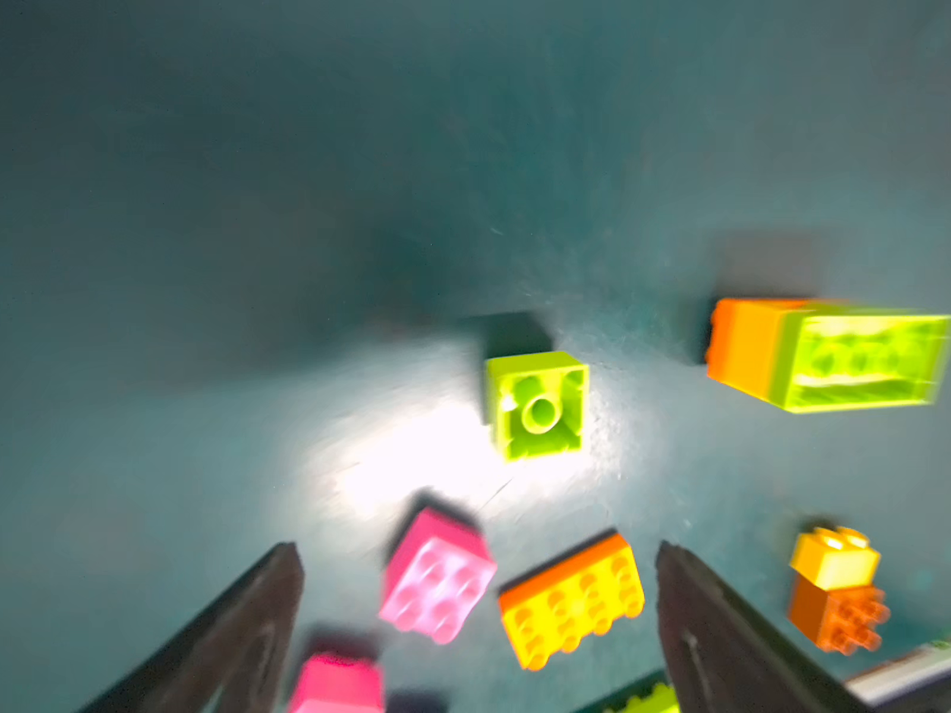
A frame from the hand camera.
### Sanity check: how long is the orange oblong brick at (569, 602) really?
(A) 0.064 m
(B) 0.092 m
A

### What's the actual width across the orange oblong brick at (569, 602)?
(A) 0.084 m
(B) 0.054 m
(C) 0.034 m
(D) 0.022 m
C

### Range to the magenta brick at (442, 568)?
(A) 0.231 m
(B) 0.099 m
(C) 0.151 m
C

